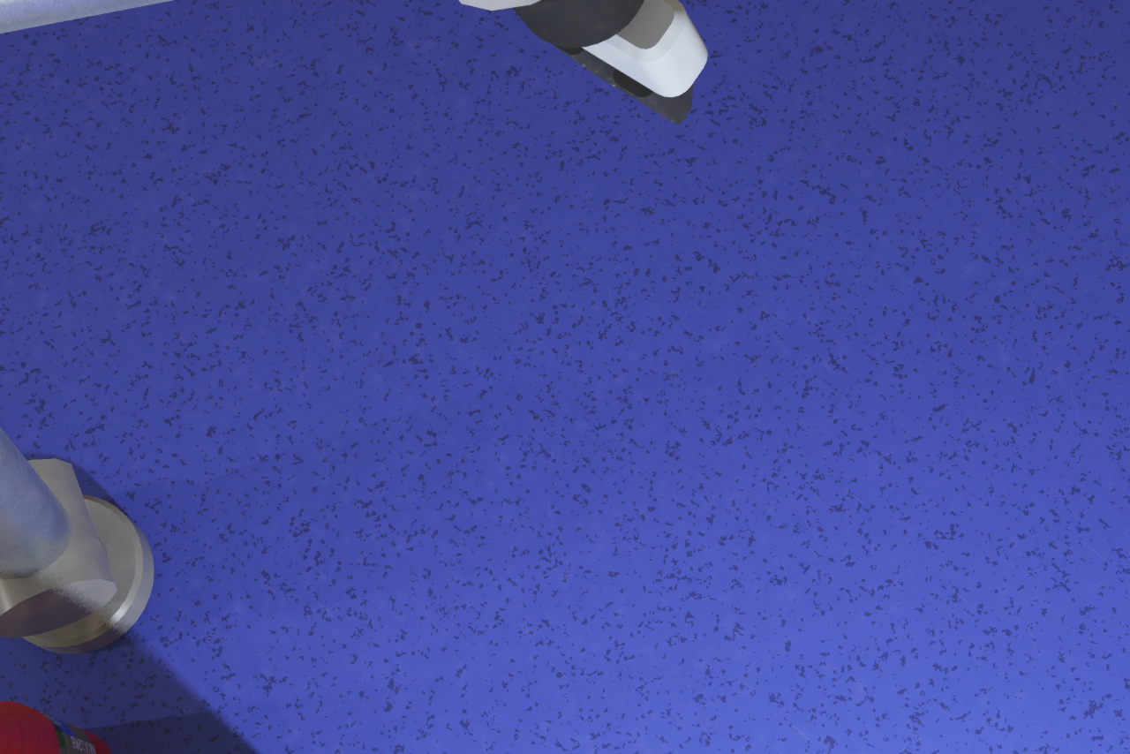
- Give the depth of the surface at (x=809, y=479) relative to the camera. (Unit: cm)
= 129
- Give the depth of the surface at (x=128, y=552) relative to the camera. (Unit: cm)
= 127
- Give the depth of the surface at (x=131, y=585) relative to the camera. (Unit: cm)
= 126
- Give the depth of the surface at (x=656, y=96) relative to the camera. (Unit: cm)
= 92
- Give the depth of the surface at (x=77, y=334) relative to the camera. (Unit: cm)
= 137
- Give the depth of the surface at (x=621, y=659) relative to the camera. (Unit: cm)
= 126
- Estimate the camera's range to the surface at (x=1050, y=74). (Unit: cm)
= 138
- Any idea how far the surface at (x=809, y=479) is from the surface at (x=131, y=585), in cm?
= 49
